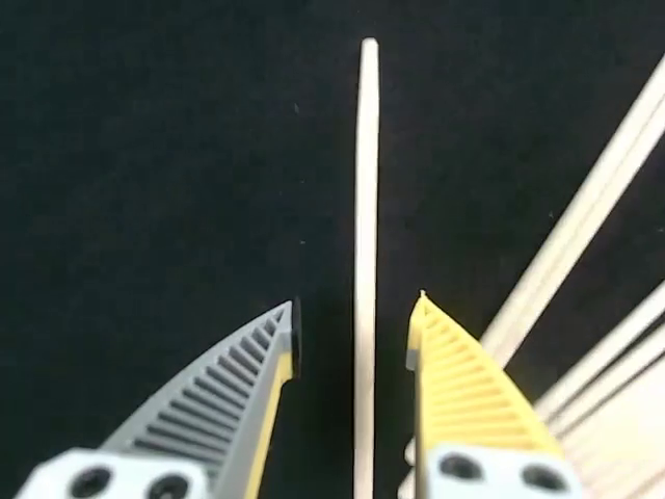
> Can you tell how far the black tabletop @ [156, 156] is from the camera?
In camera coordinates, the black tabletop @ [156, 156] has a depth of 13.3 cm.
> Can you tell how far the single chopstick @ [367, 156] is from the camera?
From the viewpoint of this photo, the single chopstick @ [367, 156] is 13.8 cm away.
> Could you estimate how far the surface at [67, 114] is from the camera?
The surface at [67, 114] has a depth from the camera of 12.9 cm.
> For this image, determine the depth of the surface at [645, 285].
The surface at [645, 285] has a depth from the camera of 15.2 cm.
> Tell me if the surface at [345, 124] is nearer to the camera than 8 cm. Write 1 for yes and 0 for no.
0
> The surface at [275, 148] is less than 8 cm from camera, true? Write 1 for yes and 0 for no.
0
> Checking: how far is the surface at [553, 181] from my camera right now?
The distance between the lens and the surface at [553, 181] is 14.4 cm.
